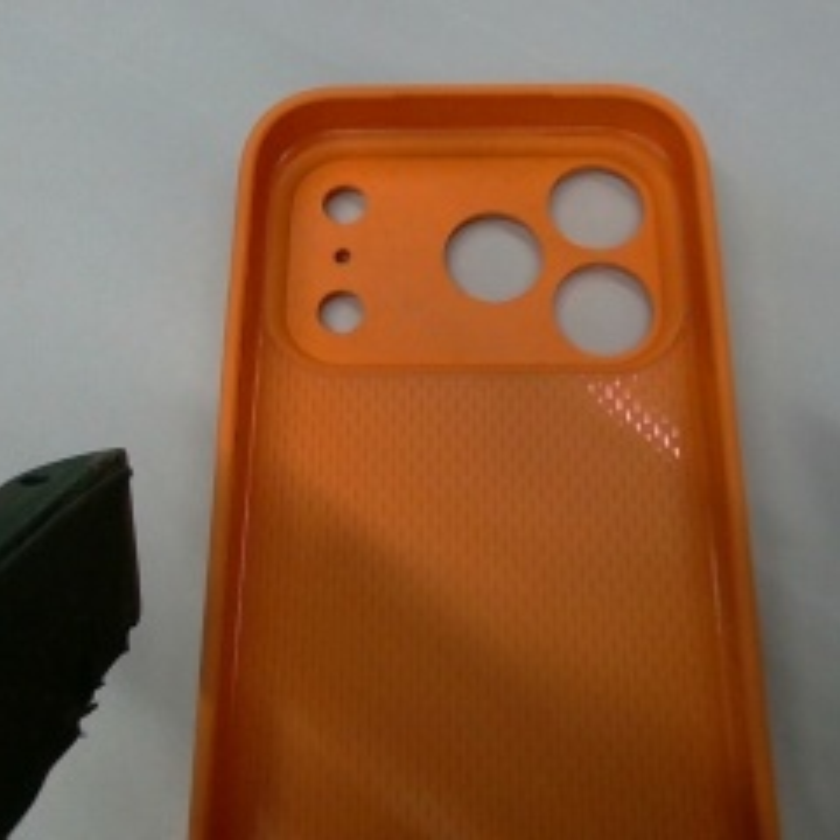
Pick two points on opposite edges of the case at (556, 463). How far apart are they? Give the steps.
True span ≈ 7.7 cm
Opposite edges: (218, 463), (740, 463)
Span in pixels = 740 - 218 = 522 px
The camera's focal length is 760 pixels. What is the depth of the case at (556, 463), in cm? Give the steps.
Distance = focal length · true span / span in pixels = 760 · 7.7 / 522 = 11.2 cm
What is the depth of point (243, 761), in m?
0.106
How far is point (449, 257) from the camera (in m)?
0.129
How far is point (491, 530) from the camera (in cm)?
11.4
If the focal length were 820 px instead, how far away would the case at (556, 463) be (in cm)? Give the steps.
Distance = focal length · true span / span in pixels = 820 · 7.7 / 522 = 12.1 cm
